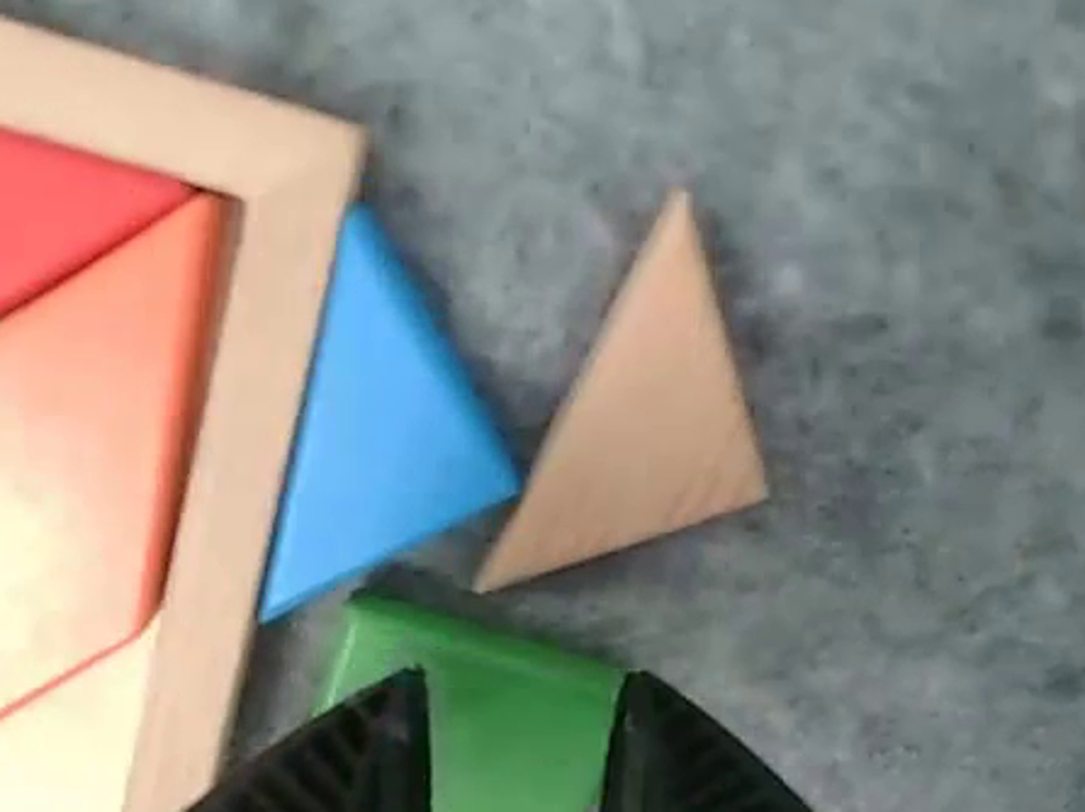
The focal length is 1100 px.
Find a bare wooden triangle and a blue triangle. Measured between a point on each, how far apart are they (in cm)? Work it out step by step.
Bare wooden triangle: pixel (641, 424), depth ~ 11.8 cm
Blue triangle: pixel (383, 424), depth ~ 11.8 cm
Offset in the image plane ~ 2.8 cm
Depth offset = 11.8 - 11.8 = 0.0 cm
Straight-line distance = sqrt(offset in the image plane**2 + depth offset**2) = sqrt(2.8**2 + 0.0**2) = 2.8 cm
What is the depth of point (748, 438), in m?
0.12
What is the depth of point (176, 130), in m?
0.11
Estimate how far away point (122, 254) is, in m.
0.11
